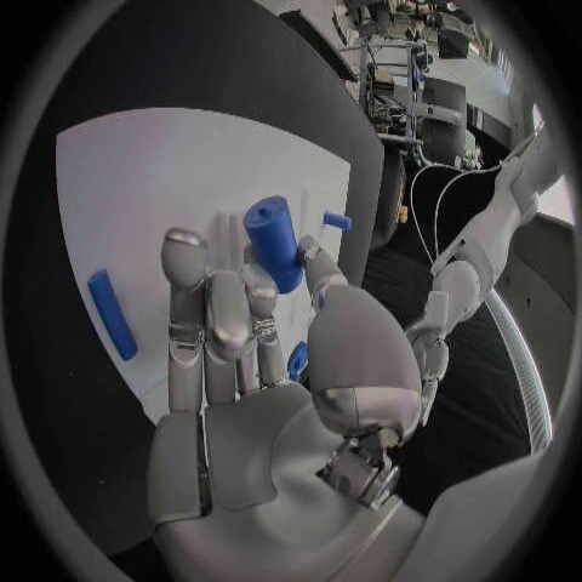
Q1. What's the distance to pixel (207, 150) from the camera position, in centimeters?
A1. Roughly 9.4 cm

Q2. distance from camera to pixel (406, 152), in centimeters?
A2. Roughly 104.2 cm

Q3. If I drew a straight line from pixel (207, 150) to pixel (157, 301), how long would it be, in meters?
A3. Roughly 0.096 m

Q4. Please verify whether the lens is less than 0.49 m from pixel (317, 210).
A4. Yes

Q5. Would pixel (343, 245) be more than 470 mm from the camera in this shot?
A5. No

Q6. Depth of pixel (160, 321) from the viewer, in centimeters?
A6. Roughly 10.4 cm

